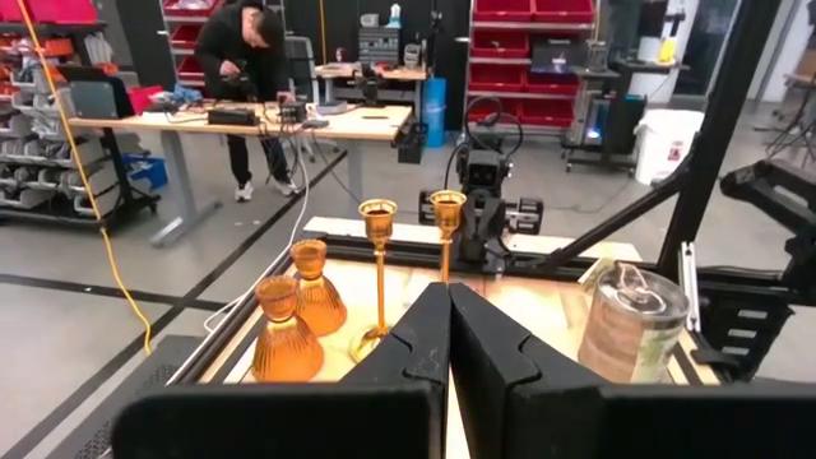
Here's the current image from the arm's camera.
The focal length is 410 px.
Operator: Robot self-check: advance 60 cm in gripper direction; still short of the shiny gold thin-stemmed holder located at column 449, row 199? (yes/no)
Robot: No.
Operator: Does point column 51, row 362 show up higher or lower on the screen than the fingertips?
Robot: Lower.
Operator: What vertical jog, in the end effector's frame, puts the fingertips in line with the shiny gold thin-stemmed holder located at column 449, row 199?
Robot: 4.4 cm down.
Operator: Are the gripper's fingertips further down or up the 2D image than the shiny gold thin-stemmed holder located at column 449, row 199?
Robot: Down.
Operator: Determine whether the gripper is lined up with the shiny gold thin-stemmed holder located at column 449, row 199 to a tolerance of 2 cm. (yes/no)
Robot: No.
